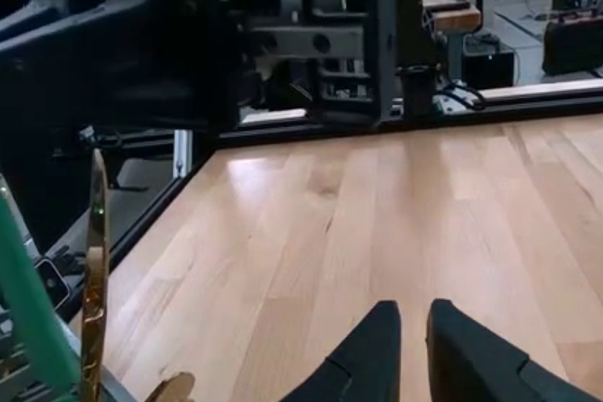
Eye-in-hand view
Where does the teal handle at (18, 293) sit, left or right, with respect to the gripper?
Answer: Left
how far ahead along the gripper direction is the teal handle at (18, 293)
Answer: 44 millimeters
